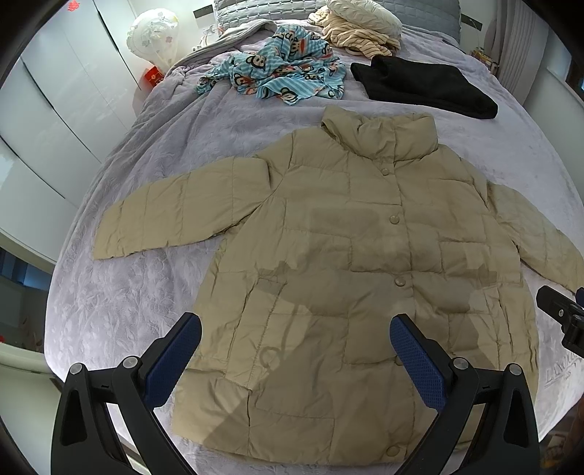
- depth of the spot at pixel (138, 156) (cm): 48.1
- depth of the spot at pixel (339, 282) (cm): 27.3
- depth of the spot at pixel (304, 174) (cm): 35.0
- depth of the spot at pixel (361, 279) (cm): 27.2
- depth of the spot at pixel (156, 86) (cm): 59.1
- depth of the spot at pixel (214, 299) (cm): 27.7
